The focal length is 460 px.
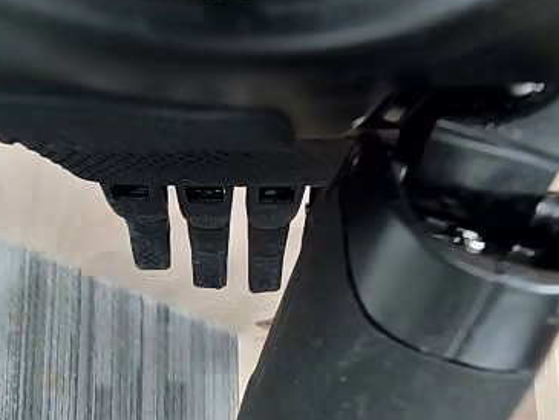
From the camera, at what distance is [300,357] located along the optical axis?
0.204 feet

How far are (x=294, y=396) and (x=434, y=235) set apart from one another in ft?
0.096

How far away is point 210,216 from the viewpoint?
0.139 m

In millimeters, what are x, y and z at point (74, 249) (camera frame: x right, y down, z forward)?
(-244, 46, 534)

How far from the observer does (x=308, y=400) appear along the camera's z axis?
2.42 inches

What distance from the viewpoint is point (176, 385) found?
0.605 m

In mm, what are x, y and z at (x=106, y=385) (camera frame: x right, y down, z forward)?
(-224, 227, 563)

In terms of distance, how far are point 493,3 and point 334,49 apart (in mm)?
15

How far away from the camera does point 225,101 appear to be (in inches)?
2.23

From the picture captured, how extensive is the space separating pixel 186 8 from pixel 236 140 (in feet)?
0.062

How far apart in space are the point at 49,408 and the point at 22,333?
99mm

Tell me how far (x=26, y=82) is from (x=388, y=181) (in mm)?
44

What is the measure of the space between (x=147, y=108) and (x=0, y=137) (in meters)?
0.023

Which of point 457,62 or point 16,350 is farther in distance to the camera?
point 16,350

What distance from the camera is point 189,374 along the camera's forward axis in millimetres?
618

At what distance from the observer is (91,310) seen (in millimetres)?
578

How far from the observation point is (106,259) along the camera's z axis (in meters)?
0.540

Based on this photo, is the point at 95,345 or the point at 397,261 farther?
the point at 95,345

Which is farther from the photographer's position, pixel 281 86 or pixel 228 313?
pixel 228 313

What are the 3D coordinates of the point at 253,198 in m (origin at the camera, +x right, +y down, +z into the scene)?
(-0.007, -0.003, 0.127)

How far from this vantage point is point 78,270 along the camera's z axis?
1.913 ft
